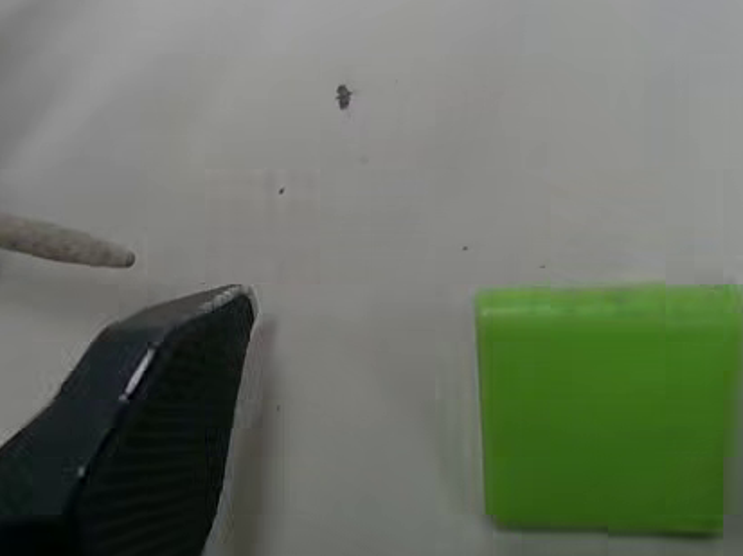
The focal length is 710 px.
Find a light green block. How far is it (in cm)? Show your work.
Position in the image: (612, 405)
Opposite edges: (481, 410), (734, 410)
Apparent span = 734 - 481 = 253 px
Actual span ≈ 2.9 cm
Distance from the camera = focal length × actual span / apparent span = 710 × 2.9 / 253 = 8.1 cm
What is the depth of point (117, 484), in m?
0.061
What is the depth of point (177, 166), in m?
0.131
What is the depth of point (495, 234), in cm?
11.1
